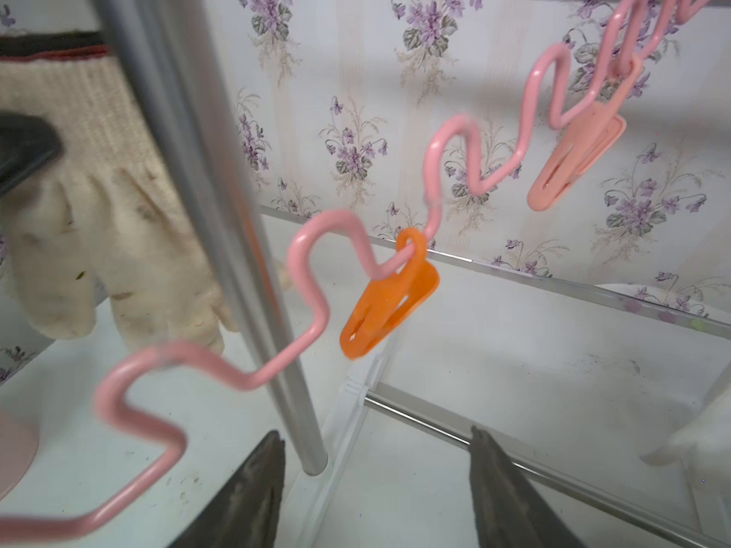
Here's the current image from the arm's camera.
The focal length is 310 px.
estimated depth of the cream knit glove - 15.0 cm
L/R offset to the cream knit glove - left by 13.8 cm
